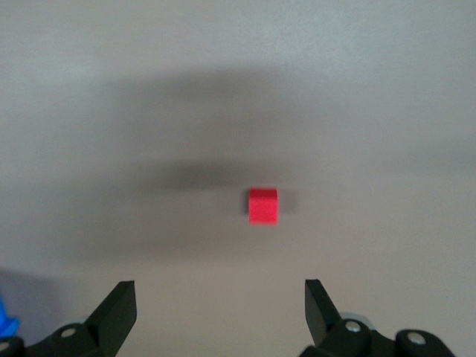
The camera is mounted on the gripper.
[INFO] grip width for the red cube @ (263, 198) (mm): 36
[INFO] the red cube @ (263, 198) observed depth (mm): 360
